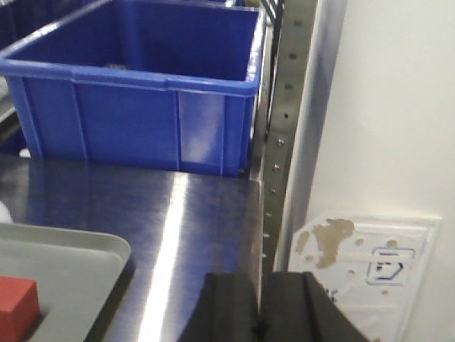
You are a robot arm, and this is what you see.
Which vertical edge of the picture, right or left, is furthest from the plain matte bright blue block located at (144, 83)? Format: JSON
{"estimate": "right"}
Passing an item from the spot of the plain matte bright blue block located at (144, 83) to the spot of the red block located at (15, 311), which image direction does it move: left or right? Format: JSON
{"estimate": "left"}
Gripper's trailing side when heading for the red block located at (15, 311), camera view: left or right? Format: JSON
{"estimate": "right"}
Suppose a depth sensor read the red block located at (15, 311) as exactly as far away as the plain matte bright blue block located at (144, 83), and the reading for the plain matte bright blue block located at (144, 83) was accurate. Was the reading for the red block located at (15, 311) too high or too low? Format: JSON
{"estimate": "too high"}
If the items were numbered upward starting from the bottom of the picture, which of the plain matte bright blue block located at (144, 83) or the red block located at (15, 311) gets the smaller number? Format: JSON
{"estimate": "the red block"}
